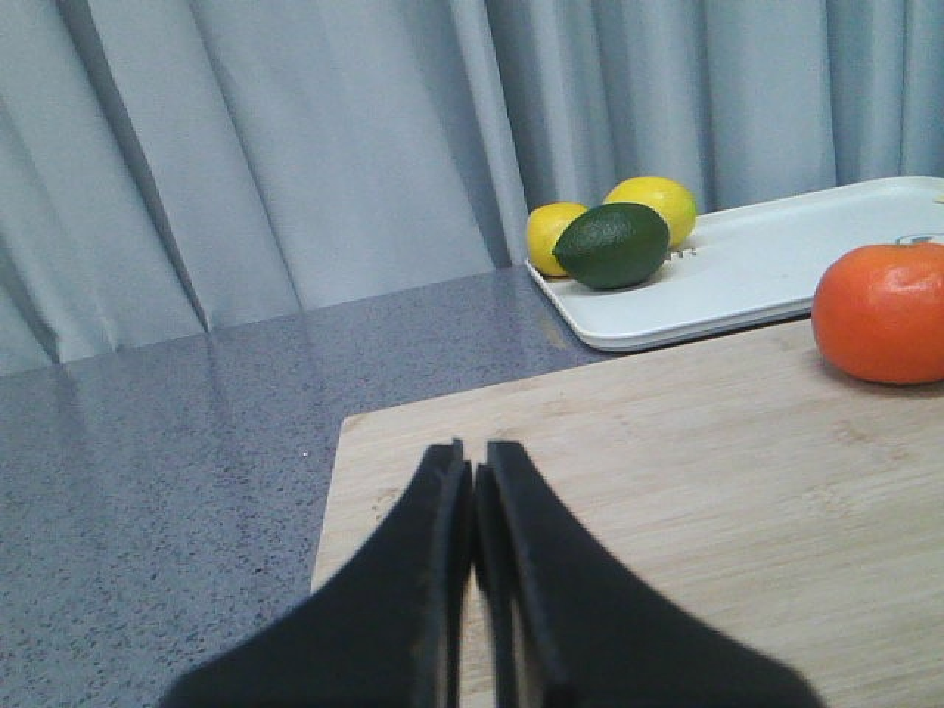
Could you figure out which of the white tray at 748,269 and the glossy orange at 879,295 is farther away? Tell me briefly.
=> Farther: the white tray
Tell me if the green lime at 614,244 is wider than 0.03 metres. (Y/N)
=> Y
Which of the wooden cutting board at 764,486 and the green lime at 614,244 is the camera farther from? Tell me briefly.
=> Farther: the green lime
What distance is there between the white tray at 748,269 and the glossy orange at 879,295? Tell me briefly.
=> About 0.250 metres apart.
